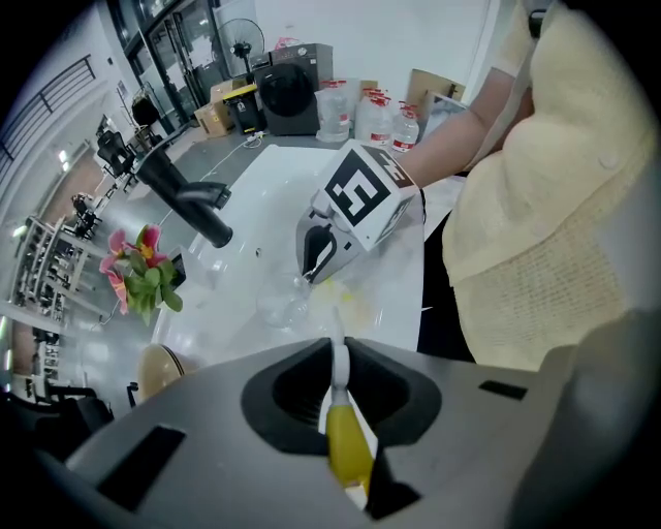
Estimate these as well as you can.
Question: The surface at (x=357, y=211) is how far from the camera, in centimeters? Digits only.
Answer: 13.5

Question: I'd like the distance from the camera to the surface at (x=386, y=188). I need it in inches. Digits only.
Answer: 4.3

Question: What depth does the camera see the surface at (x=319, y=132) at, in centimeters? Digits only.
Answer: 117.3

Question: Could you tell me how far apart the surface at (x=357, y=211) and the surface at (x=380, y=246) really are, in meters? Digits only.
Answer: 0.117

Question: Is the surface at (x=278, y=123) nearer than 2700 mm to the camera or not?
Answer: Yes

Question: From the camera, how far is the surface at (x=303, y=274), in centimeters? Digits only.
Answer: 23.9

